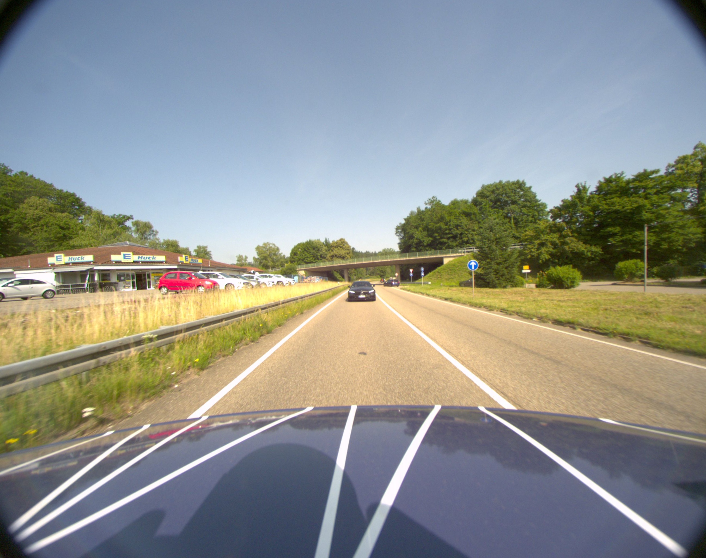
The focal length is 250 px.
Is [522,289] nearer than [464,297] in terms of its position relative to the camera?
No

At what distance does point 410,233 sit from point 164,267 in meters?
61.5

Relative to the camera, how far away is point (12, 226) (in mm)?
60195

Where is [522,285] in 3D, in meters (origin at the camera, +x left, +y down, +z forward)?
(-17.87, 0.41, 26.42)

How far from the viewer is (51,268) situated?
26744 mm

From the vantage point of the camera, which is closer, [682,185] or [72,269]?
[72,269]

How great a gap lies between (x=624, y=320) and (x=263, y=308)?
1157 centimetres

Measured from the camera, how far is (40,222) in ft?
187

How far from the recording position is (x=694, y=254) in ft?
103

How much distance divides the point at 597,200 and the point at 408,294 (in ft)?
99.5

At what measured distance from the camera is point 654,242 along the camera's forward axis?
2955 centimetres

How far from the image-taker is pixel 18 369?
3554mm

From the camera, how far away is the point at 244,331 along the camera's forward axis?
6.48 m

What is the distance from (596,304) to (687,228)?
3335 cm

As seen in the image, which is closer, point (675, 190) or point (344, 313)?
point (344, 313)

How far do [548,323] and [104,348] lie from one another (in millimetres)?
11137

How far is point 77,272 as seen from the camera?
28913 mm

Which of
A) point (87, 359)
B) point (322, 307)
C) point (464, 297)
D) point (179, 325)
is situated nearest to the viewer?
point (87, 359)

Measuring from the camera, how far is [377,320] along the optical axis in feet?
31.9

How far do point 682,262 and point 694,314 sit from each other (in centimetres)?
3988

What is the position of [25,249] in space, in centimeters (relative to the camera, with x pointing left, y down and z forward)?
(7056, -693, 5314)

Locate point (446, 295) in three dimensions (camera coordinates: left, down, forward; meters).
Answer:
(-6.96, 1.06, 18.78)

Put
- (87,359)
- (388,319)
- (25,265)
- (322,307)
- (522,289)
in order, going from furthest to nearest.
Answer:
1. (25,265)
2. (522,289)
3. (322,307)
4. (388,319)
5. (87,359)
